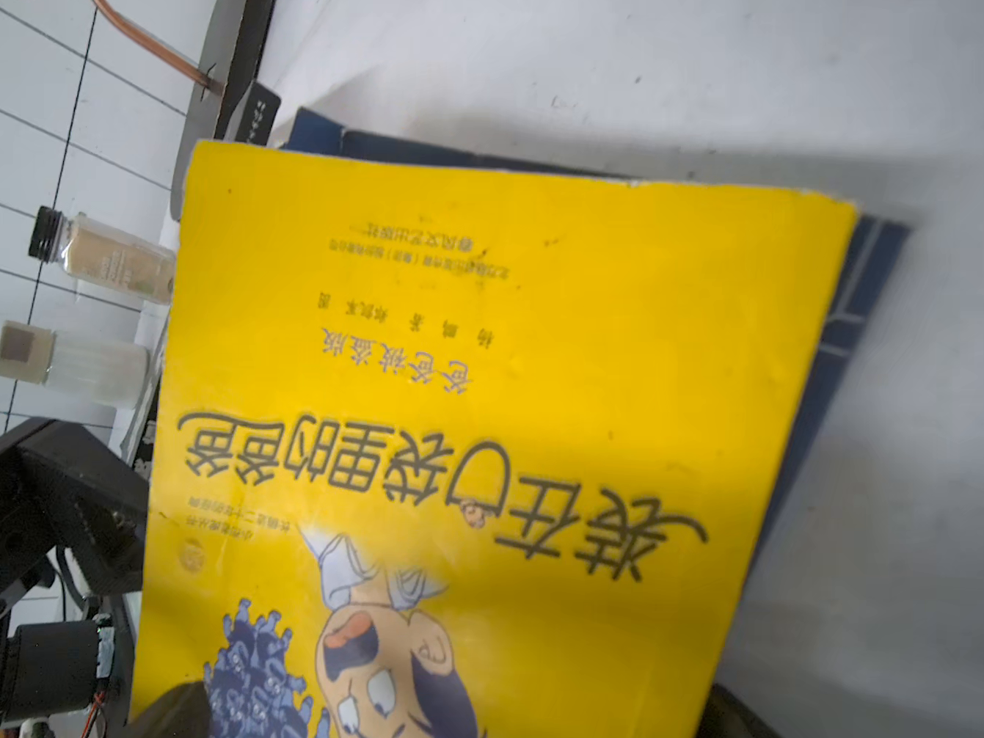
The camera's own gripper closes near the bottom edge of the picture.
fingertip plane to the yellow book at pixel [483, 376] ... 3 centimeters
